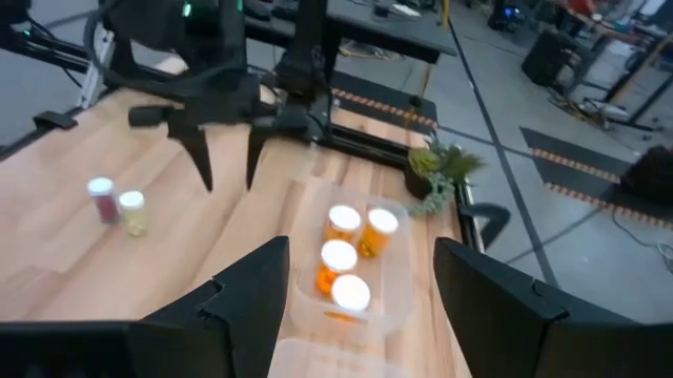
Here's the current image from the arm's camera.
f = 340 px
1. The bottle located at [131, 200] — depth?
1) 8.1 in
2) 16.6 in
2)
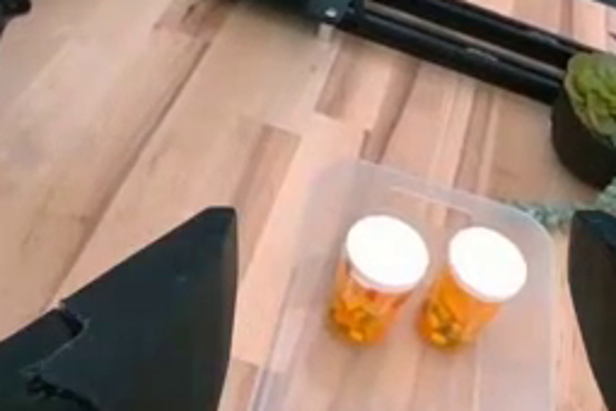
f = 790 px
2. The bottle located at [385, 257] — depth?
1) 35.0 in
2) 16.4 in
2)
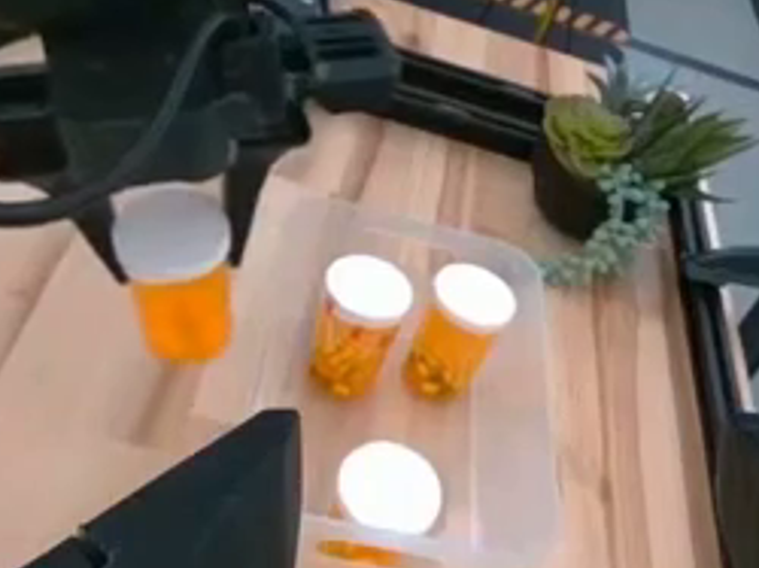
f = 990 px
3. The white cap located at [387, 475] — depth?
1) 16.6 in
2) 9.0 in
1)
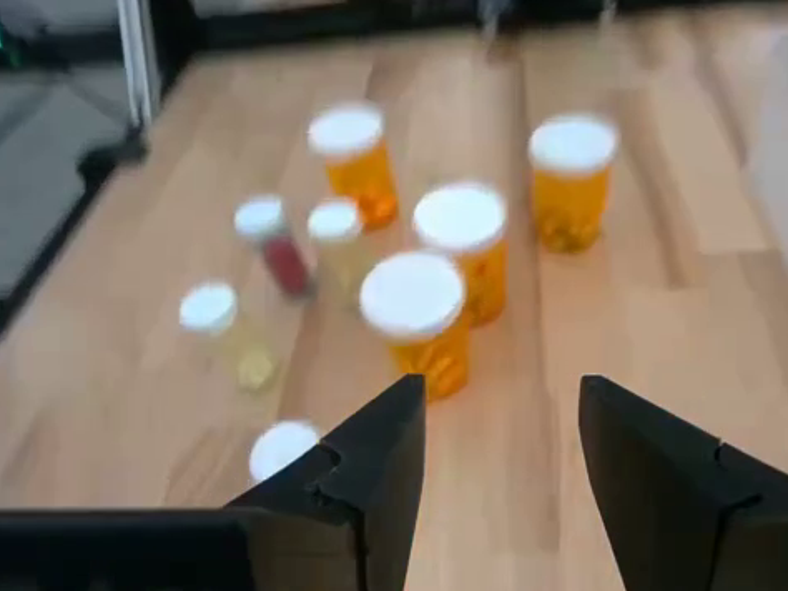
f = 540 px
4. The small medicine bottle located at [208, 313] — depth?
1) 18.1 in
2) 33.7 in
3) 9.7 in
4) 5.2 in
3)
